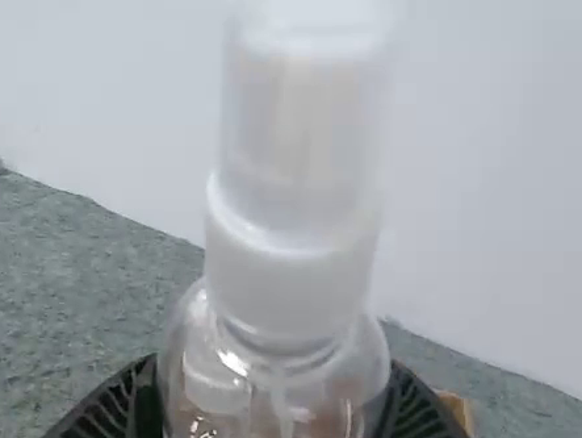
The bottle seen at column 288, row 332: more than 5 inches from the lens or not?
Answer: no
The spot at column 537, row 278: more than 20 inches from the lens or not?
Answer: no
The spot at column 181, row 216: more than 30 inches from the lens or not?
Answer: no
